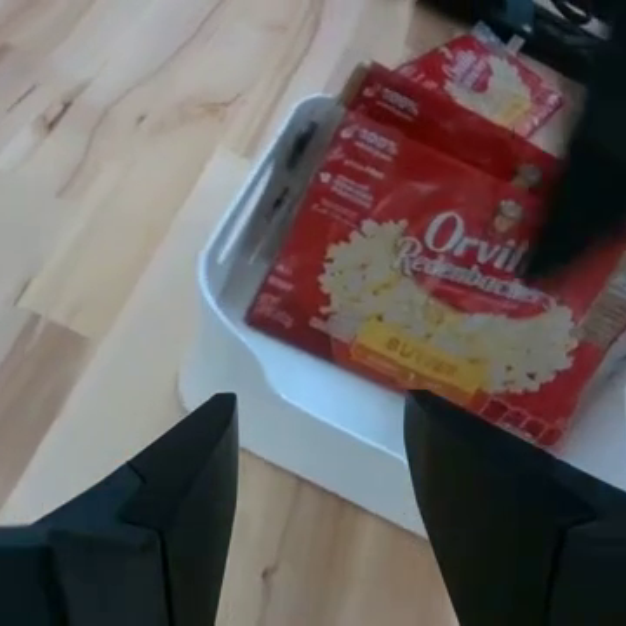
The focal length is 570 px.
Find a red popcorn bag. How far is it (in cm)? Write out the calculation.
Position in the image: (393, 294)
Edges: (296, 213), (601, 361)
Apparent span = √((601 - 296)² + (361 - 213)²) = 339 px
True span ≈ 15.6 cm
Depth = focal length · true span / apparent span = 570 · 15.6 / 339 = 26.2 cm
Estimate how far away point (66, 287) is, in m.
0.271
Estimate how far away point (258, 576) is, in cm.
22.3
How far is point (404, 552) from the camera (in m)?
0.243
